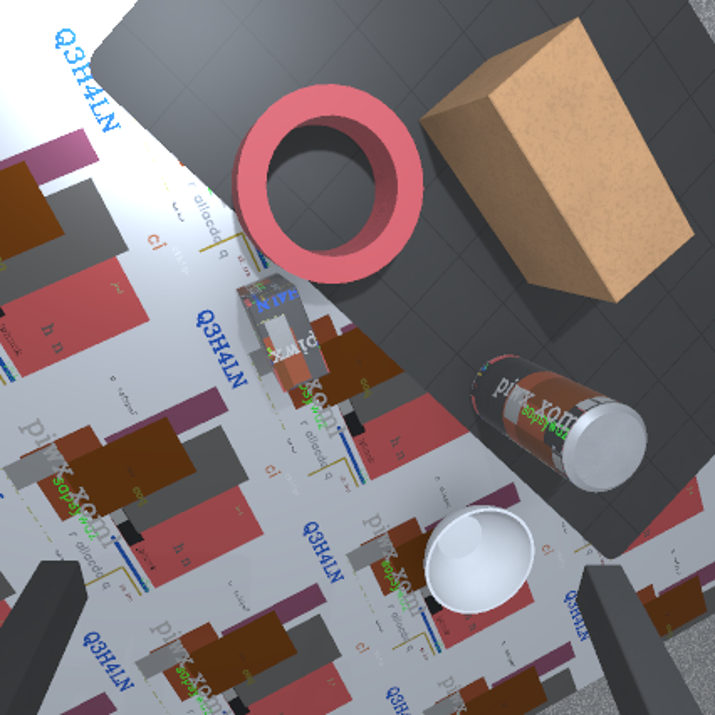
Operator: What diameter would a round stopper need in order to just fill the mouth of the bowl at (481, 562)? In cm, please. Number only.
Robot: 8.0
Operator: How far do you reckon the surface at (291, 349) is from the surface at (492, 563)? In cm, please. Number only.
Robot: 25.5
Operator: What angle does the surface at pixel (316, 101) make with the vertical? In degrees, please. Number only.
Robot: 90
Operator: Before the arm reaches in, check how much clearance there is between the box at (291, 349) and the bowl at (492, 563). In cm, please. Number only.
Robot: 15.2
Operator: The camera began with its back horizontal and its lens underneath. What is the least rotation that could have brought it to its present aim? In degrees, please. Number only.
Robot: 19
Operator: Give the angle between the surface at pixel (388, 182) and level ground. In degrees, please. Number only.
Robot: 90
